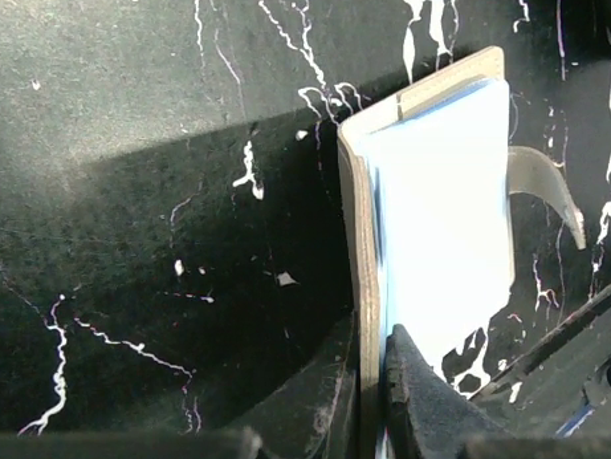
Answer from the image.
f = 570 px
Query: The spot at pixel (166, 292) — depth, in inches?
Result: 6.0 inches
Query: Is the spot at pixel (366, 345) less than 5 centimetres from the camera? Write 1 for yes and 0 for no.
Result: 0
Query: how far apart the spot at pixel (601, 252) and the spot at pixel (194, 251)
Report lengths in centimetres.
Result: 24.5 centimetres
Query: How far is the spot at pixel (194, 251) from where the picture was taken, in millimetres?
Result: 156 millimetres
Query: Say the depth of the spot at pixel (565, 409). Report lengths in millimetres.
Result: 326 millimetres
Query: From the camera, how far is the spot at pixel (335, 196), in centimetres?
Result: 18.0 centimetres
